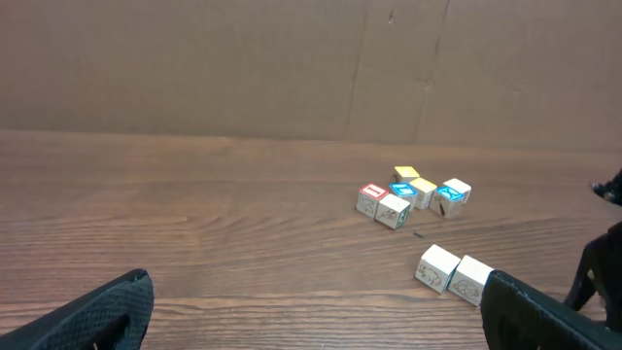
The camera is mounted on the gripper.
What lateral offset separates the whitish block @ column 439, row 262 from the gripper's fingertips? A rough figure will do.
5 in right.
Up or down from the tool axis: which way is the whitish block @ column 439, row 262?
Down.
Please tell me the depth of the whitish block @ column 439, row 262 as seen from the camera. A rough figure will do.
Around 12 in.
